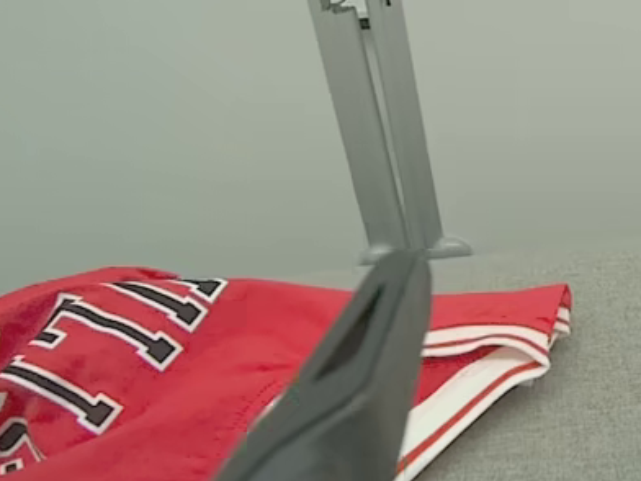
1. What is the distance between the camera and the point at (x=319, y=188)? Reply in plain English.
It's roughly 798 mm from the lens.
2. depth from camera for the point at (x=434, y=22)
Reply in plain English.
Roughly 699 mm.
3. Say the depth of the point at (x=571, y=365). Reply in plain English.
It's 342 mm away.
4. What is the distance between the camera and the point at (x=102, y=401)? Reply in plain English.
About 342 mm from the camera.
5. From the point at (x=36, y=473), how far is the point at (x=434, y=22)? Reply in plain English.
Roughly 502 mm.
